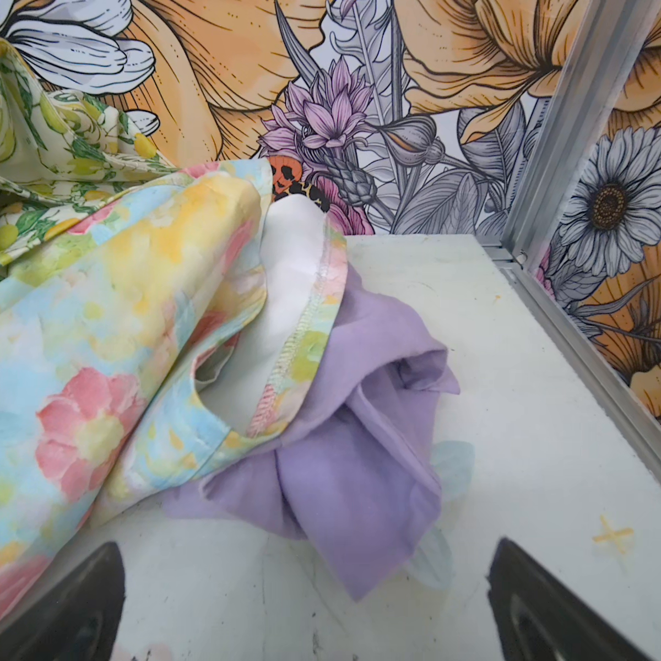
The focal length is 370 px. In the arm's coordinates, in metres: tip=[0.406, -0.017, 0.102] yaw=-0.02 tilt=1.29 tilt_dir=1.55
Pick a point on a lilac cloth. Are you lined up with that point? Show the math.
Lilac cloth: pixel (340, 485)
Spot straight below the gripper: (303, 648)
Offset right in the picture ≈ 0.016 m
Offset up in the picture ≈ 0.042 m
Picture right, in the arm's axes = (cos(yaw), sin(yaw)) = (cos(-0.02), sin(-0.02)) = (1.000, -0.020)
Picture up, in the arm's axes = (-sin(yaw), cos(yaw)) = (0.020, 1.000)
Move = offset right * picture right + offset up * picture up = 0.016 * (1.000, -0.020) + 0.042 * (0.020, 1.000) = (0.017, 0.042) m
New position = tip + move = (0.406, -0.017) + (0.017, 0.042) = (0.423, 0.025) m
Length of the move = sqrt(0.017^2 + 0.042^2) = 0.045 m
Lined up (within 0.02 m)? 0.045 >= 0.02, so no
